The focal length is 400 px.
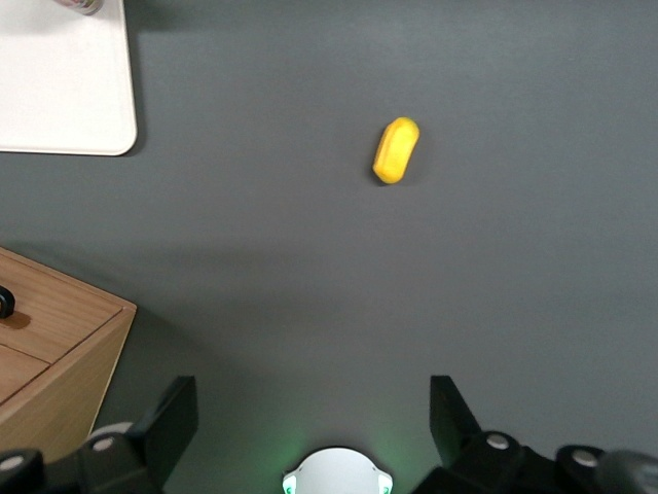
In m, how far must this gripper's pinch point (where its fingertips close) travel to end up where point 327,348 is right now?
0.468

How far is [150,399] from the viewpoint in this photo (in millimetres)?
636

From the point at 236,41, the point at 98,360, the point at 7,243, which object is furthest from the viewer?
the point at 7,243

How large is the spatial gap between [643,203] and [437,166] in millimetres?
299

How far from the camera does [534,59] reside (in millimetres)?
494

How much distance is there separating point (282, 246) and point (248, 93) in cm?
20.7

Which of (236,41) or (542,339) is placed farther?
(542,339)

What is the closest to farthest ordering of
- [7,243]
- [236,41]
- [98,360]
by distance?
[236,41] → [98,360] → [7,243]

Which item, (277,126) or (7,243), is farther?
(7,243)

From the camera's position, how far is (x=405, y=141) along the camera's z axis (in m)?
0.481

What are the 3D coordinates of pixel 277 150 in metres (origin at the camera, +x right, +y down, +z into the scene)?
(-0.075, -0.128, 0.524)

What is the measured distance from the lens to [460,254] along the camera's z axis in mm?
570

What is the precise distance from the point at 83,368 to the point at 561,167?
2.196ft

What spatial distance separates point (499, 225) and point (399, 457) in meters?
0.426

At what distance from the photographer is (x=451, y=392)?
0.392 ft

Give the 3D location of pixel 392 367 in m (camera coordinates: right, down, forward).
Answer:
(0.092, 0.190, 0.624)

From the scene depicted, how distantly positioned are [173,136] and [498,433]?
526mm

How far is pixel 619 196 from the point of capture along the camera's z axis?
1.794 ft

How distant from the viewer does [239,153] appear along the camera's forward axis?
525 mm

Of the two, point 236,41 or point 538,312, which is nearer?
point 236,41

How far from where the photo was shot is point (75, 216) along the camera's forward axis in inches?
21.53

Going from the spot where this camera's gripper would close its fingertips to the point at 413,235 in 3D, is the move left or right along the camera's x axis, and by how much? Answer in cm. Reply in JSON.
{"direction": "right", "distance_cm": 12.2}

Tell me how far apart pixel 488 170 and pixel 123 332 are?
0.568 m

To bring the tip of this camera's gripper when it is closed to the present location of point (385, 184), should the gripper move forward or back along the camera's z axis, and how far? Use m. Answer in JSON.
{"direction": "forward", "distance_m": 0.384}

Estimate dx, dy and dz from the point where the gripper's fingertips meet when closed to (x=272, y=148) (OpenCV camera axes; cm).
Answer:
(-7.1, -18.4, 36.8)

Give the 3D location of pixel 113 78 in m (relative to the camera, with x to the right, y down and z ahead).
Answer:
(-0.277, -0.212, 0.493)

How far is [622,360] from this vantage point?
62.5cm
